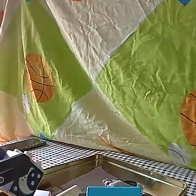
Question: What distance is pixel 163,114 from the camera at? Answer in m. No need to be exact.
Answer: 0.45

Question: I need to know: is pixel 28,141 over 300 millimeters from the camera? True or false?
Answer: true

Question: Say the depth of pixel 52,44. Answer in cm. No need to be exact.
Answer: 61

